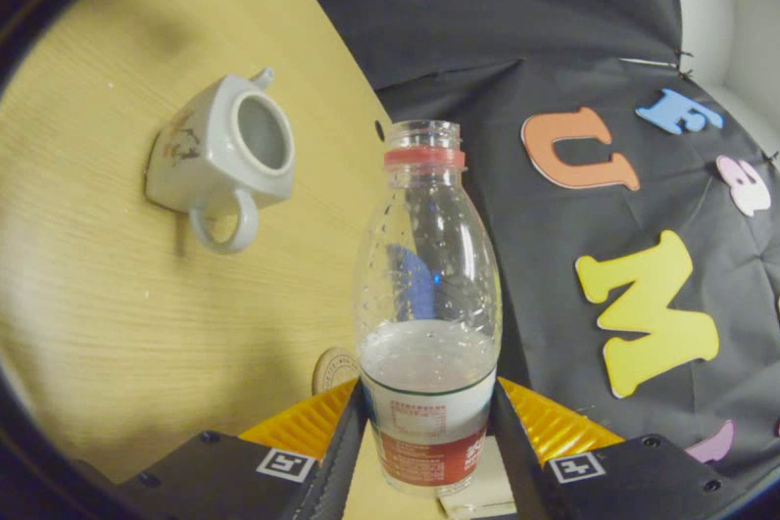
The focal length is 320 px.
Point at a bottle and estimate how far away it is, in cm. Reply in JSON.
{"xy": [428, 283], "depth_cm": 9.7}
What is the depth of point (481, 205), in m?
0.721
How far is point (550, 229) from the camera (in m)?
0.662
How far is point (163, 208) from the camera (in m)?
0.096
